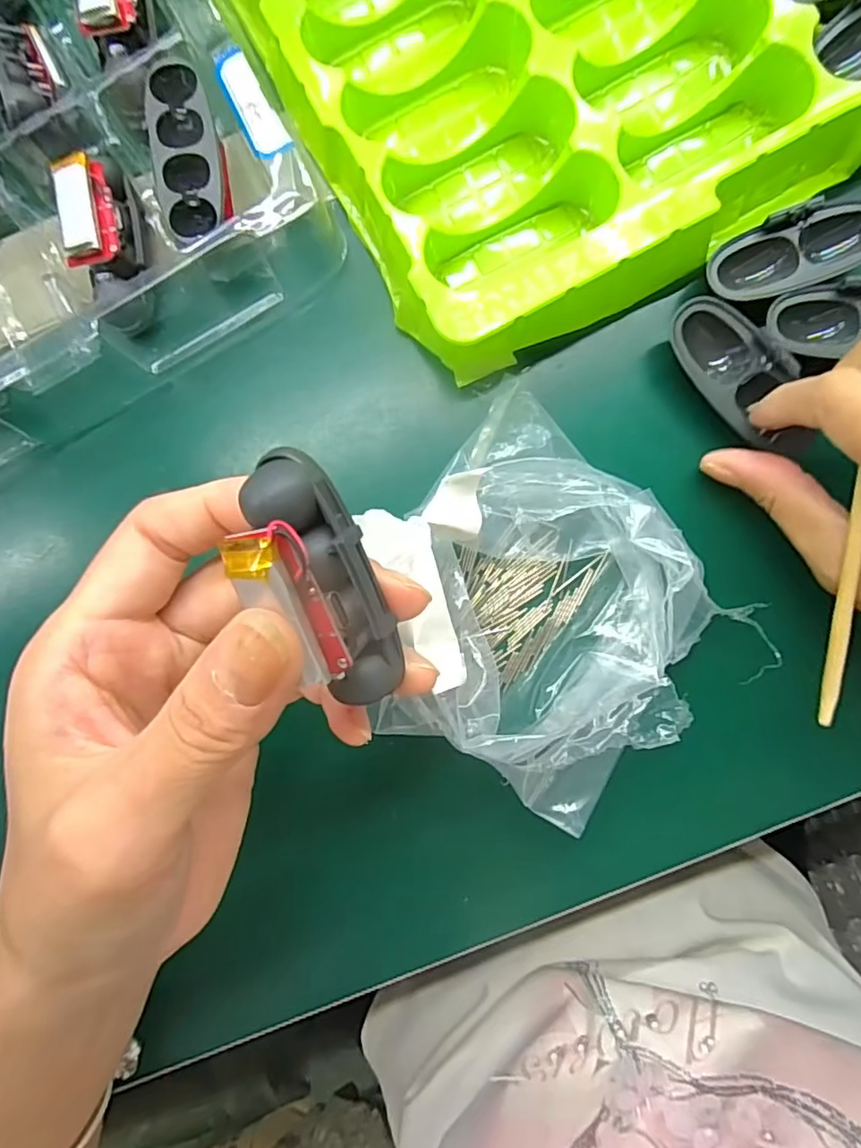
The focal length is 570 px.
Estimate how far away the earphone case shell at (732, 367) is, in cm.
20.9
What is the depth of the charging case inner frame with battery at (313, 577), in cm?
12.4
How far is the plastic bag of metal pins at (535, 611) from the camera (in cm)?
20.5
